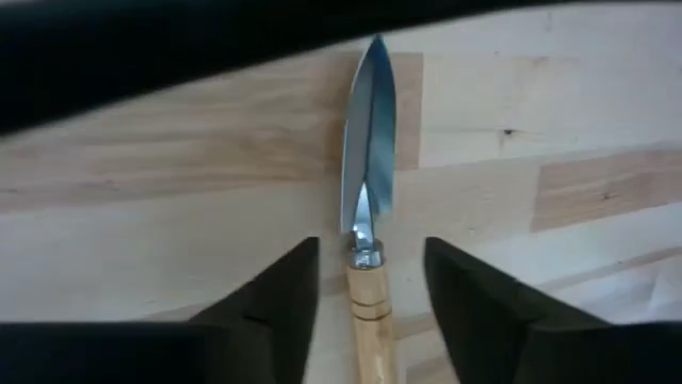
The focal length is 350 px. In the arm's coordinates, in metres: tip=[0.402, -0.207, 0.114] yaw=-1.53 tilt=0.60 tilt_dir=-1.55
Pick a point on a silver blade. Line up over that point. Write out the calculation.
Silver blade: pixel (368, 160)
Going straight down, the gripper lands at: (306, 209)
Gap right in the image ≈ 0.016 m
Gap up in the image ≈ 0.023 m
Image right, in the arm's axes = (cos(yaw), sin(yaw)) = (cos(-1.53), sin(-1.53)) = (0.041, -0.999)
Image up, in the arm's axes = (-sin(yaw), cos(yaw)) = (0.999, 0.041)
Move = gap right · image right + gap up · image up = 0.016 · (0.041, -0.999) + 0.023 · (0.999, 0.041) = (0.024, -0.015) m
New position = tip + move = (0.402, -0.207) + (0.024, -0.015) = (0.426, -0.222) m
Length of the move = √(0.024² + (-0.015)²) = 0.028 m
Lined up to begin with (within 0.02 m)? 0.028 ≥ 0.02, so no
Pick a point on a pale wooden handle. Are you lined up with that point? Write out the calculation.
Pale wooden handle: pixel (370, 324)
Going straight down, the gripper lands at: (306, 209)
Gap right in the image ≈ 0.016 m
Gap up in the image ≈ -0.050 m
Image right, in the arm's axes = (cos(yaw), sin(yaw)) = (cos(-1.53), sin(-1.53)) = (0.041, -0.999)
Image up, in the arm's axes = (-sin(yaw), cos(yaw)) = (0.999, 0.041)
Move = gap right · image right + gap up · image up = 0.016 · (0.041, -0.999) + (-0.050) · (0.999, 0.041) = (-0.049, -0.018) m
New position = tip + move = (0.402, -0.207) + (-0.049, -0.018) = (0.353, -0.225) m
Length of the move = √((-0.049)² + (-0.018)²) = 0.052 m
Lined up (within 0.02 m)? 0.052 ≥ 0.02, so no
